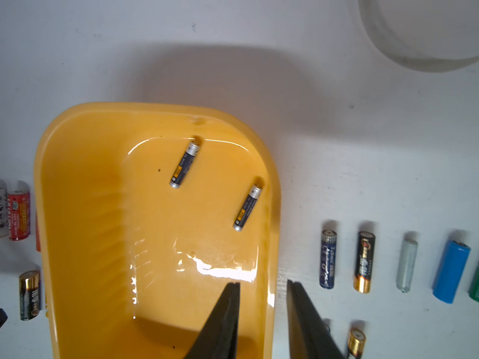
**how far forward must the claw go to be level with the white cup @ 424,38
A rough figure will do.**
~12cm

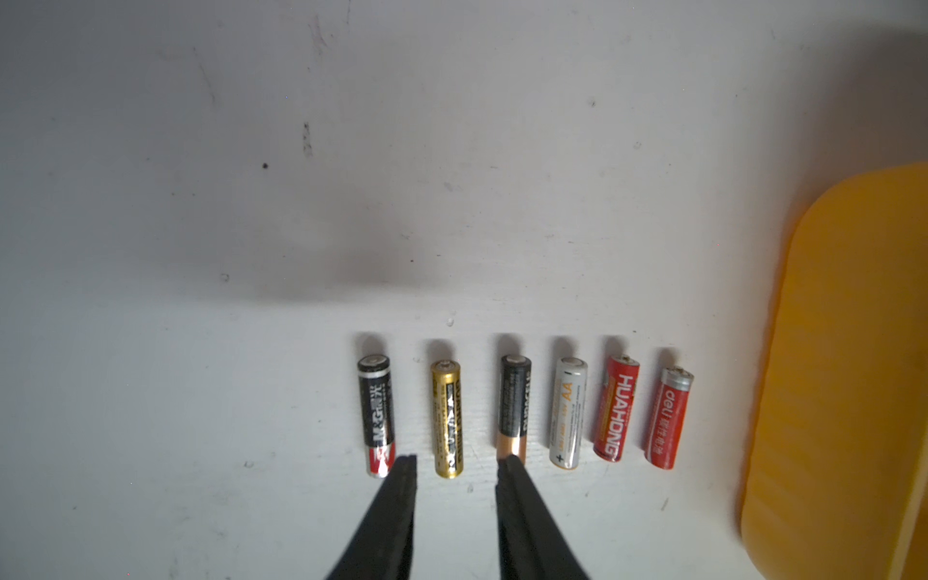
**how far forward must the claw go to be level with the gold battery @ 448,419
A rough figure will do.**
~4cm

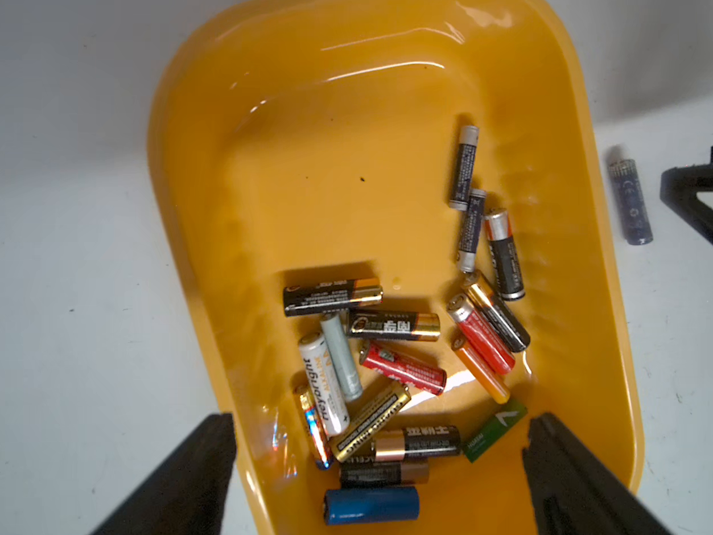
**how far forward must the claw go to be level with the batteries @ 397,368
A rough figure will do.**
~8cm

